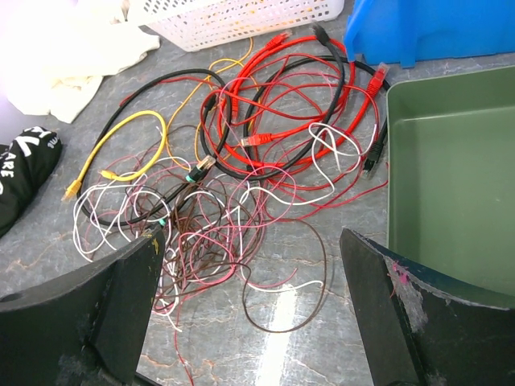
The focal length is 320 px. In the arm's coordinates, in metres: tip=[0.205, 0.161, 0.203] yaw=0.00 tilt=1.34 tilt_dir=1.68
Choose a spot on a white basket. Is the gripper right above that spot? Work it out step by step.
White basket: pixel (195, 24)
Spot straight below the gripper: (335, 292)
Error right in the image ≈ -0.146 m
Error up in the image ≈ 0.384 m
Image right, in the arm's axes = (cos(yaw), sin(yaw)) = (cos(0.00), sin(0.00)) = (1.000, 0.000)
Image up, in the arm's axes = (-sin(yaw), cos(yaw)) = (0.000, 1.000)
Move = error right × image right + error up × image up = -0.146 × (1.000, 0.000) + 0.384 × (0.000, 1.000) = (-0.146, 0.384) m
New position = tip + move = (0.205, 0.161) + (-0.146, 0.384) = (0.059, 0.545) m
Distance to move = √((-0.146)² + 0.384²) = 0.411 m
Lined up (within 0.02 m)? 0.411 ≥ 0.02, so no
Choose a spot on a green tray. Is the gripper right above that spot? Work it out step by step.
Green tray: pixel (451, 124)
Spot straight below the gripper: (335, 292)
Error right in the image ≈ 0.138 m
Error up in the image ≈ 0.156 m
Image right, in the arm's axes = (cos(yaw), sin(yaw)) = (cos(0.00), sin(0.00)) = (1.000, 0.000)
Image up, in the arm's axes = (-sin(yaw), cos(yaw)) = (0.000, 1.000)
Move = error right × image right + error up × image up = 0.138 × (1.000, 0.000) + 0.156 × (0.000, 1.000) = (0.138, 0.156) m
New position = tip + move = (0.205, 0.161) + (0.138, 0.156) = (0.343, 0.317) m
Distance to move = √(0.138² + 0.156²) = 0.208 m
Lined up (within 0.02 m)? 0.208 ≥ 0.02, so no
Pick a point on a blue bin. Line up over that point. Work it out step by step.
Blue bin: pixel (394, 31)
Spot straight below the gripper: (335, 292)
Error right in the image ≈ 0.104 m
Error up in the image ≈ 0.250 m
Image right, in the arm's axes = (cos(yaw), sin(yaw)) = (cos(0.00), sin(0.00)) = (1.000, 0.000)
Image up, in the arm's axes = (-sin(yaw), cos(yaw)) = (0.000, 1.000)
Move = error right × image right + error up × image up = 0.104 × (1.000, 0.000) + 0.250 × (0.000, 1.000) = (0.104, 0.250) m
New position = tip + move = (0.205, 0.161) + (0.104, 0.250) = (0.309, 0.411) m
Distance to move = √(0.104² + 0.250²) = 0.271 m
Lined up before moving (within 0.02 m)? 0.271 ≥ 0.02, so no
